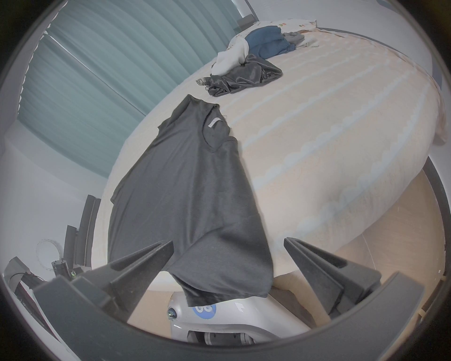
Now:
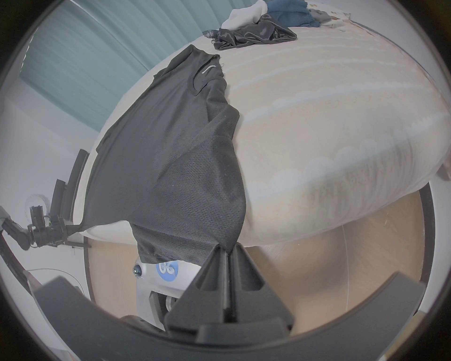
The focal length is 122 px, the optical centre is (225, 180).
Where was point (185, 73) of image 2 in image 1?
[191, 125]
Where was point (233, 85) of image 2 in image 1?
[243, 142]
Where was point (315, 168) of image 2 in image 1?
[326, 211]
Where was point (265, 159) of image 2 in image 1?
[289, 213]
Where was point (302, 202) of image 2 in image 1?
[321, 237]
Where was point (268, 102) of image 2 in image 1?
[280, 159]
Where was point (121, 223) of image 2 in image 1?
[162, 275]
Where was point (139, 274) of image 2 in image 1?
[174, 317]
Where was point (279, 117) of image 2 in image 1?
[293, 173]
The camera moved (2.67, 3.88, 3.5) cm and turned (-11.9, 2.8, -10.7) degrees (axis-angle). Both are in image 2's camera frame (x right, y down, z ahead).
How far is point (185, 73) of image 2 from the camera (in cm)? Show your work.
In image 1: (191, 125)
Lens distortion: too large to triangulate
Depth ≈ 23.9 cm
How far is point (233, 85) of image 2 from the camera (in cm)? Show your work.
In image 1: (243, 142)
Lens distortion: too large to triangulate
Depth ≈ 15.0 cm
